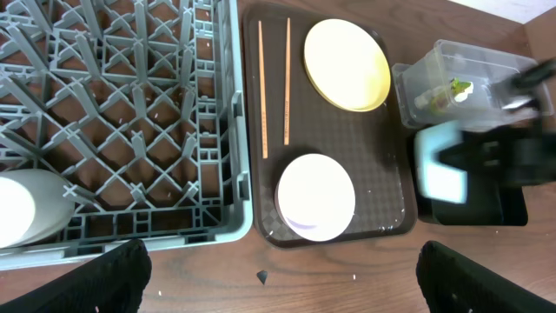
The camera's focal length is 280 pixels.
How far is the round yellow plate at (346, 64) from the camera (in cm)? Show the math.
Actual span: about 18.8 cm
Edges: (310, 29), (383, 102)
Span in the image = sqrt((383 - 310)^2 + (102 - 29)^2) = 103 px
Depth = focal length * actual span / span in the image = 280 * 18.8 / 103 = 51.1 cm
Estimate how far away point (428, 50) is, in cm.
64.2
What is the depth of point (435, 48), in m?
0.499
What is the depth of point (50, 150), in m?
0.321
